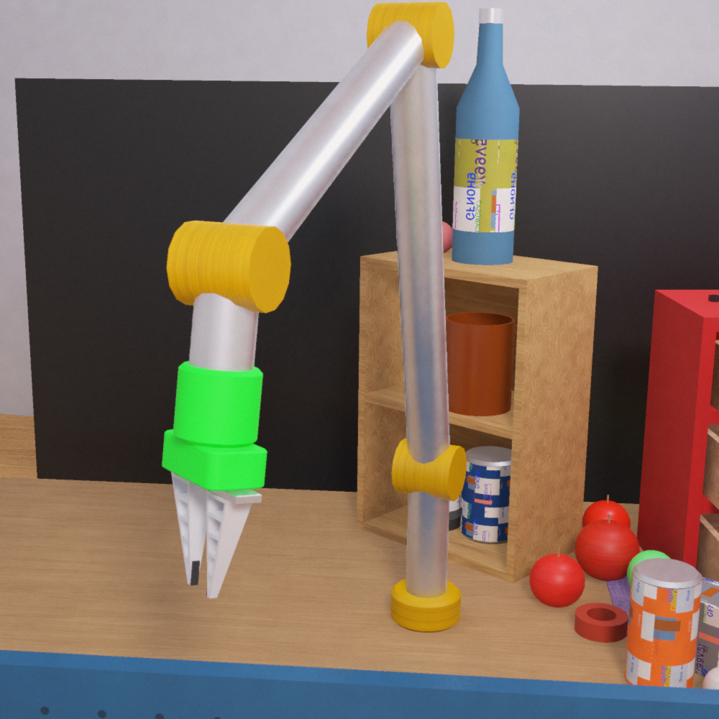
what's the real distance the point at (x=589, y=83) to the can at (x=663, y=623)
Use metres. approx. 2.77 meters
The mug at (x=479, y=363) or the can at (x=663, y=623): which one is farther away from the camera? the mug
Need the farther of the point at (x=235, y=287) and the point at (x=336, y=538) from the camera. the point at (x=336, y=538)
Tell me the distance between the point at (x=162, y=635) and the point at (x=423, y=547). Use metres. approx. 0.29 meters
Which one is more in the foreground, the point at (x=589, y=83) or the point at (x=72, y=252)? the point at (x=72, y=252)
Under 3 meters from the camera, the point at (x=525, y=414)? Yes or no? yes
